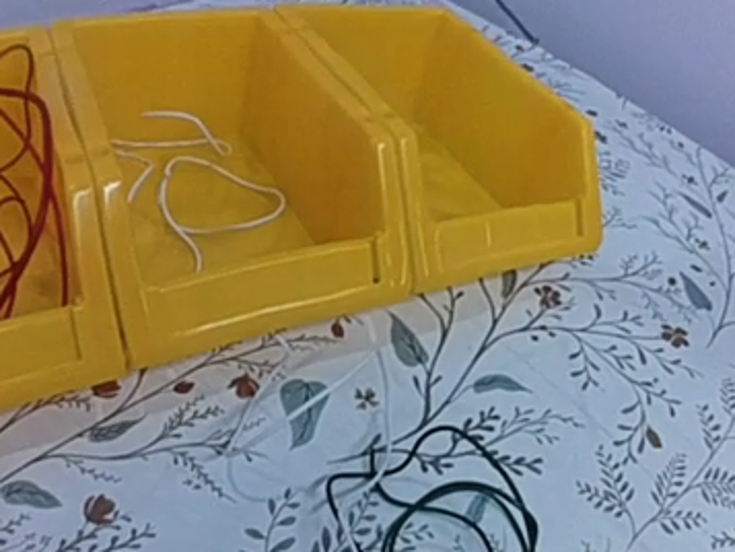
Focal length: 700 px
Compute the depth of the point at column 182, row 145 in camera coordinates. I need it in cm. 37.9 cm
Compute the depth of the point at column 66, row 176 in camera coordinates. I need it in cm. 22.6 cm
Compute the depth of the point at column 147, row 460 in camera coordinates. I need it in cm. 24.2 cm
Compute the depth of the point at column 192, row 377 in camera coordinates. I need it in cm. 27.3 cm
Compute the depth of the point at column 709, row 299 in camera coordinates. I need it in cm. 38.7 cm
